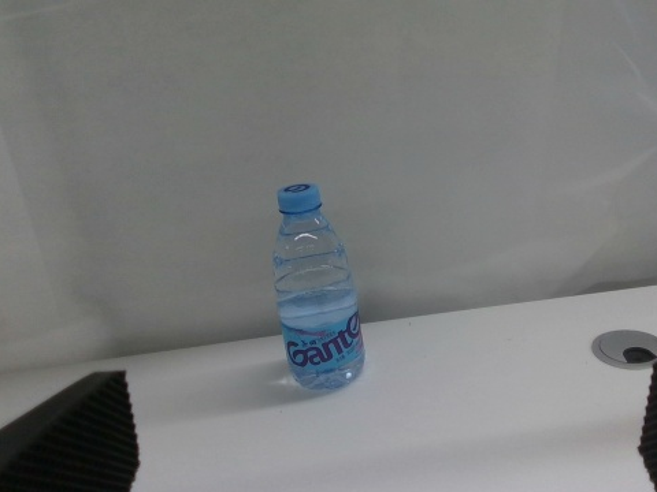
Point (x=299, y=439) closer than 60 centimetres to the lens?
yep
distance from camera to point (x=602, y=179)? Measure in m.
0.598 metres
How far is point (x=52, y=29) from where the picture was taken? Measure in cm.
53.3 centimetres
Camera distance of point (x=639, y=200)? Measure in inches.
24.0 inches
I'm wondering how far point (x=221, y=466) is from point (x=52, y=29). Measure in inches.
15.0 inches
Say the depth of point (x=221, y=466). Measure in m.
0.443 metres
